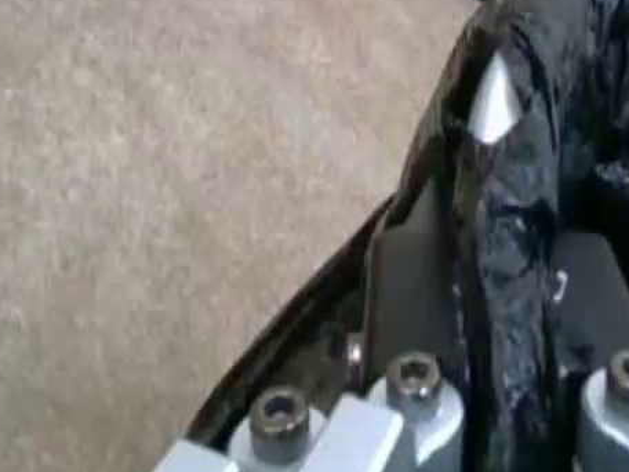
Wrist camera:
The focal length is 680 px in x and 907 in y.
sensor-to-spot at (250,275) distance: 0.52 m
sensor-to-spot at (246,221) distance: 0.54 m
the spot at (443,138) z-depth: 0.12 m
the spot at (290,18) behind the spot at (26,337) (depth): 0.27 m
depth order the spot at (508,104) vs the spot at (94,377) - farther: the spot at (94,377)
